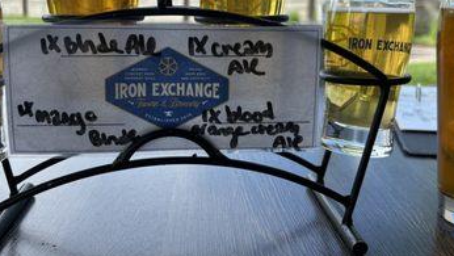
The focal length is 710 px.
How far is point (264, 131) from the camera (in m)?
0.463
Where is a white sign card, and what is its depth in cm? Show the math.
Position in the image: (162, 87)
Opposite edges: (7, 87), (319, 84)
Size in the image = √((319 − 7)² + (87 − 84)²) = 312 px
Real size ≈ 19.7 cm
Distance from the camera = focal length × real size / size in the image = 710 × 19.7 / 312 = 44.8 cm
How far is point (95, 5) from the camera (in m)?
0.441
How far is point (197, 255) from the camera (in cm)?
43.9
